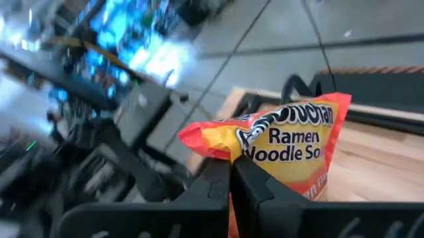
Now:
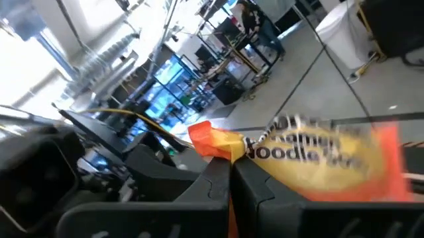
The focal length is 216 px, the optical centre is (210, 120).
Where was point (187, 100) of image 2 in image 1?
[149, 21]
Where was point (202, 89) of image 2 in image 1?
[164, 8]
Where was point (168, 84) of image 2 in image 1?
[124, 2]
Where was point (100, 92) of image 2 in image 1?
[40, 9]
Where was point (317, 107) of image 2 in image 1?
[281, 32]
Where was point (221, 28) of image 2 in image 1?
out of view
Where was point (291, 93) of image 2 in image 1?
[258, 16]
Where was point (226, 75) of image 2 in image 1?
out of view
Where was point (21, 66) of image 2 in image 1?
out of view
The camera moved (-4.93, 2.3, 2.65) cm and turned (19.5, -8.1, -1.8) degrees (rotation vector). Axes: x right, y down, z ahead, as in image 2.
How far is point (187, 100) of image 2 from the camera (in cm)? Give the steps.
In image 1: (149, 21)
Lens distortion: small
With the camera's turn undone = (149, 21) rotated by (-19.5, 8.1, 1.8) degrees = (187, 101)
Shift in y = 101 - 100 = 1 px, too small to triangulate
Estimated depth ≈ 556.9 cm
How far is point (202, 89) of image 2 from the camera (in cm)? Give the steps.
In image 1: (164, 8)
Lens distortion: small
With the camera's turn undone = (164, 8) rotated by (-19.5, 8.1, 1.8) degrees = (201, 90)
Shift in x = 201 - 202 = -1 px, too small to triangulate
Estimated depth ≈ 551.6 cm
